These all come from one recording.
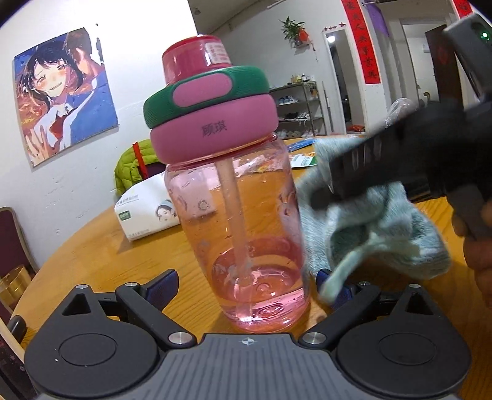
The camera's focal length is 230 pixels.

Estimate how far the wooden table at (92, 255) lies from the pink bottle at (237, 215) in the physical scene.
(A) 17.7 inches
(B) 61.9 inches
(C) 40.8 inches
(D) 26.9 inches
A
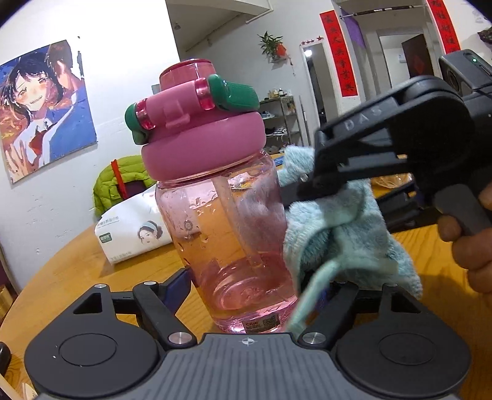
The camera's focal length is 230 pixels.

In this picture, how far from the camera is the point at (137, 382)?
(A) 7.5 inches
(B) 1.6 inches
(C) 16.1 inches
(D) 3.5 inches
B
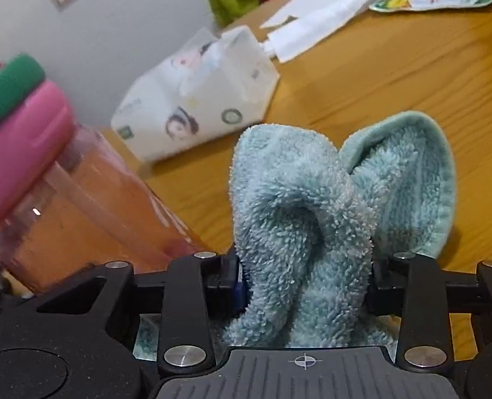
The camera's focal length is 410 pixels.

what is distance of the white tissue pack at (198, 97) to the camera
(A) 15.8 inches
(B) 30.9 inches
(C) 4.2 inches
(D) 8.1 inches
A
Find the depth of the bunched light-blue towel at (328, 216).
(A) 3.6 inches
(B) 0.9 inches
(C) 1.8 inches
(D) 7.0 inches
A
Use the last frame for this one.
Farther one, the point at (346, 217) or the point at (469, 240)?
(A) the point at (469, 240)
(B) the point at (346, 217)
A
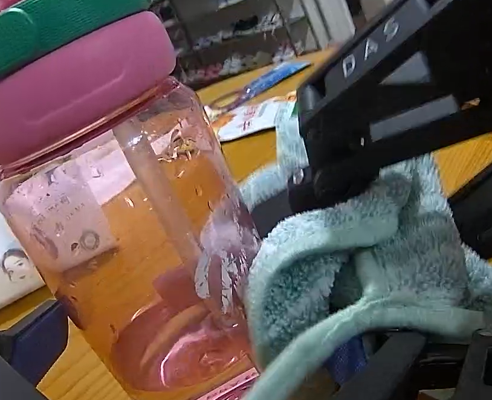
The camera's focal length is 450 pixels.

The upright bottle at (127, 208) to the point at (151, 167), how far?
0.5 inches.
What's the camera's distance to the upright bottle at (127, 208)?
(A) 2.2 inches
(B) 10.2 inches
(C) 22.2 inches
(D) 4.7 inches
D
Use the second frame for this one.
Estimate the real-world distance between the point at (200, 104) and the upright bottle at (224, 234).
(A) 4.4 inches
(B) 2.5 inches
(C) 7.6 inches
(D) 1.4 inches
B
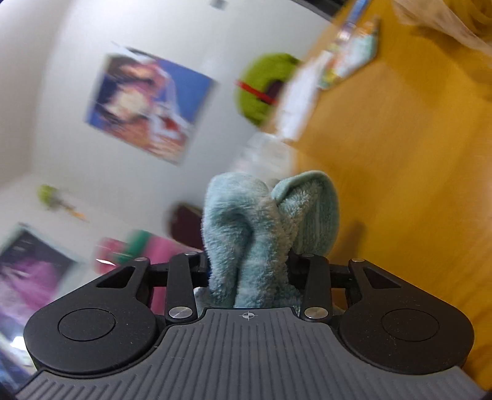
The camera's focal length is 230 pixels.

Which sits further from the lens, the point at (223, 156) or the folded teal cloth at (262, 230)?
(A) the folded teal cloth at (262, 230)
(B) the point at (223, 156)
B
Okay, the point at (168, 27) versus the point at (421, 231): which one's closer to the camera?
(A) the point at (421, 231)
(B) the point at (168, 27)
A
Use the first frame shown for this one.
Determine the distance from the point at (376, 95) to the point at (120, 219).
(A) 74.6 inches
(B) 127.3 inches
B
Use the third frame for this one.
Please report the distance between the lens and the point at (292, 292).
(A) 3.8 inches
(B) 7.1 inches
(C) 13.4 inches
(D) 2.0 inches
A
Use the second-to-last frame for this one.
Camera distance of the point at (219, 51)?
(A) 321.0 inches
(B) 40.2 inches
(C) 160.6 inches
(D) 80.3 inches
C
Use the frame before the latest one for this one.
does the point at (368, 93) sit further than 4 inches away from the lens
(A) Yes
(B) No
A
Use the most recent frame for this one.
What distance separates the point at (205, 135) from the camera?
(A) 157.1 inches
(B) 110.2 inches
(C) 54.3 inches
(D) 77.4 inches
D
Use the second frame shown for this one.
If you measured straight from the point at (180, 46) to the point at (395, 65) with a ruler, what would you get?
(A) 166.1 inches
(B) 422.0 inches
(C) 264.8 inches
A
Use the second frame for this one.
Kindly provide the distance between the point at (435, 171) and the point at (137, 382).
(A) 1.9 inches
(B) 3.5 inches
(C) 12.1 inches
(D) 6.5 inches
D
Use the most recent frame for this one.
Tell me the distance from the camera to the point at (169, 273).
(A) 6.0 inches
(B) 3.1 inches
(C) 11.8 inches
B
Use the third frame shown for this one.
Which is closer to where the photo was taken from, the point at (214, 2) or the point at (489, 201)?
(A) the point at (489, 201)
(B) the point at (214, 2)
A
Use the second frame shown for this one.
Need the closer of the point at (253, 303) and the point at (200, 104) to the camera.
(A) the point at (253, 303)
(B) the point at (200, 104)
B
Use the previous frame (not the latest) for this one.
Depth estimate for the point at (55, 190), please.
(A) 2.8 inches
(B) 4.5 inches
B
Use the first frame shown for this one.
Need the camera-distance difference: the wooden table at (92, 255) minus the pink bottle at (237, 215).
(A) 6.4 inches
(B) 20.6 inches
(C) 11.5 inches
C
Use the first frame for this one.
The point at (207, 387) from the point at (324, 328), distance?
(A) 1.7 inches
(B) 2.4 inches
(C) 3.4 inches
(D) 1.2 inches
A
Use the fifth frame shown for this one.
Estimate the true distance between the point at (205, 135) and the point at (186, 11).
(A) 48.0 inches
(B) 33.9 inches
A
